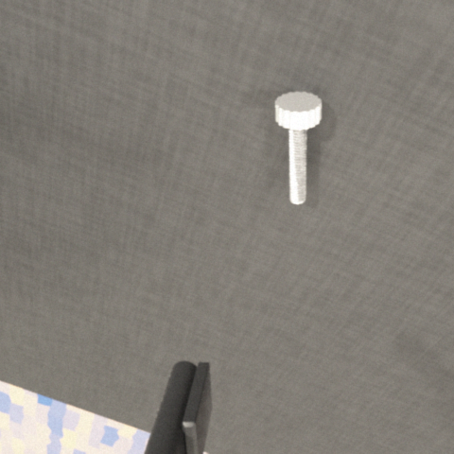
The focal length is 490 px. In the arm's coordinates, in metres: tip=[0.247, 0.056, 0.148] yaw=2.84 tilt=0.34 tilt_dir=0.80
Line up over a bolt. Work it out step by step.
Bolt: at (298, 118)
Going straight down, the gripper lands at: (368, 145)
Gap right in the picture ~ -0.022 m
Gap up in the picture ~ 0.015 m
Picture right, in the arm's axes = (cos(yaw), sin(yaw)) = (cos(2.84), sin(2.84)) = (-0.955, 0.297)
Picture up, in the arm's axes = (-sin(yaw), cos(yaw)) = (-0.297, -0.955)
Move = gap right * picture right + gap up * picture up = -0.022 * (-0.955, 0.297) + 0.015 * (-0.297, -0.955) = (0.017, -0.021) m
New position = tip + move = (0.247, 0.056) + (0.017, -0.021) = (0.264, 0.035) m
Length of the move = sqrt(0.017**2 + (-0.021)**2) = 0.027 m
Lined up before moving (within 0.02 m)? 0.027 >= 0.02, so no
